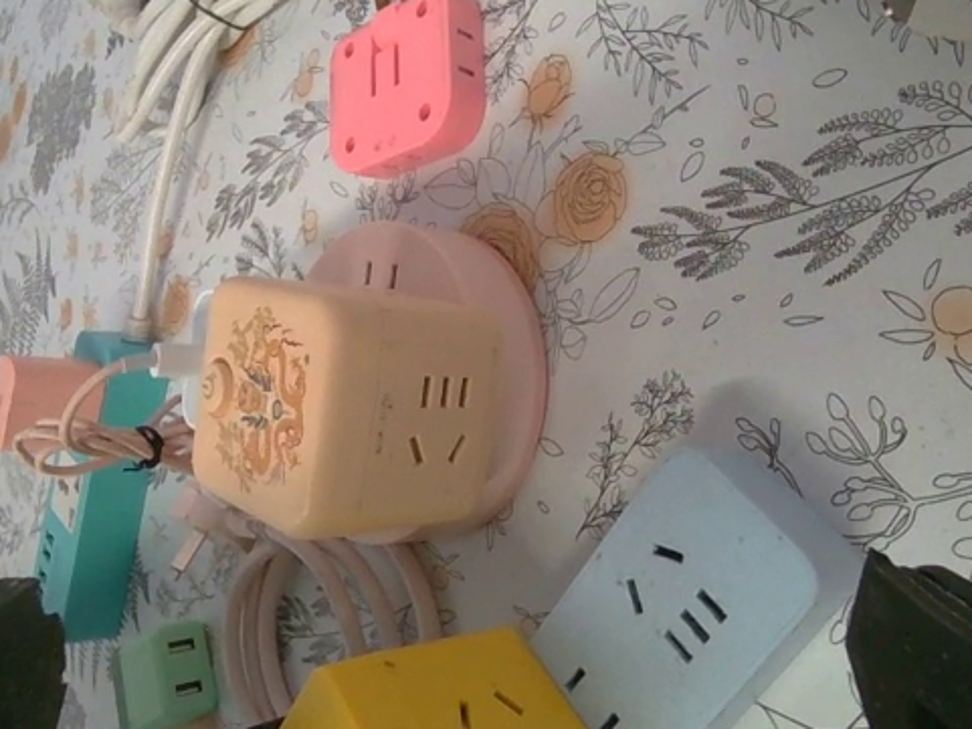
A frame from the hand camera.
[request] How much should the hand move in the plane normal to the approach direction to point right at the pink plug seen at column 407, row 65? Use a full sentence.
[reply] Move 2.5 centimetres to the left and 2.3 centimetres up to align with the pink plug seen at column 407, row 65.
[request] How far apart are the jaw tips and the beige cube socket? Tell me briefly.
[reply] 10.1 centimetres from the fingertips.
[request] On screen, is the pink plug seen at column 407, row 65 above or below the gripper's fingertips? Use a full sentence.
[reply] In the photo, the pink plug seen at column 407, row 65 is above the gripper's fingertips.
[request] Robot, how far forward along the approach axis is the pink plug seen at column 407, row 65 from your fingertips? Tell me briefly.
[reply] Close to 22.6 centimetres.
